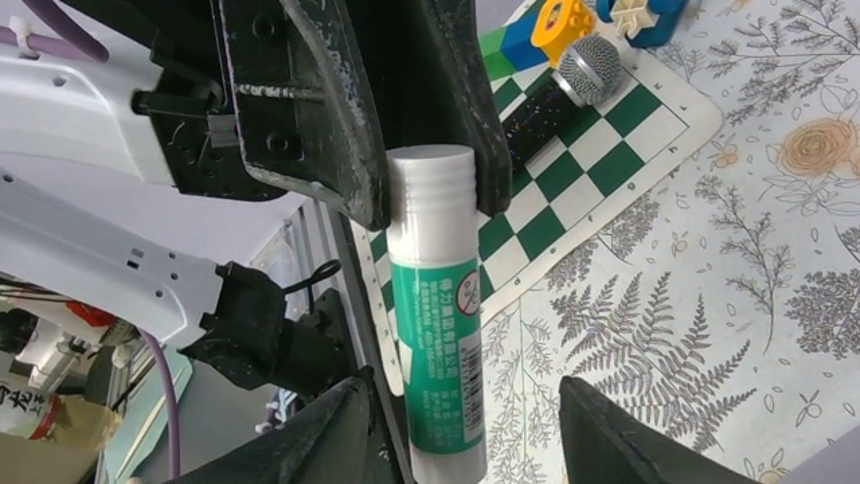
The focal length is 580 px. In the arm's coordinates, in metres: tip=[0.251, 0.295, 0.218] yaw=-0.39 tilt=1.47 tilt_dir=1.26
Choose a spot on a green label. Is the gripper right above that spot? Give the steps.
Green label: pixel (434, 299)
Going straight down, the gripper lands at: (462, 389)
Error right in the picture: about 0.019 m (as if seen from straight overhead; perspective puts the point's pixel left of the landing spot)
Error up in the picture: about 0.004 m
Picture right, in the arm's axes = (cos(yaw), sin(yaw)) = (cos(-0.39), sin(-0.39)) = (0.925, -0.380)
Picture up, in the arm's axes = (-sin(yaw), cos(yaw)) = (0.380, 0.925)
Move = error right * picture right + error up * picture up = 0.019 * (0.925, -0.380) + 0.004 * (0.380, 0.925) = (0.019, -0.004) m
New position = tip + move = (0.251, 0.295) + (0.019, -0.004) = (0.270, 0.291) m
Length of the move = sqrt(0.019^2 + (-0.004)^2) = 0.019 m
Lined up (within 0.02 m)? 0.019 < 0.02, so yes
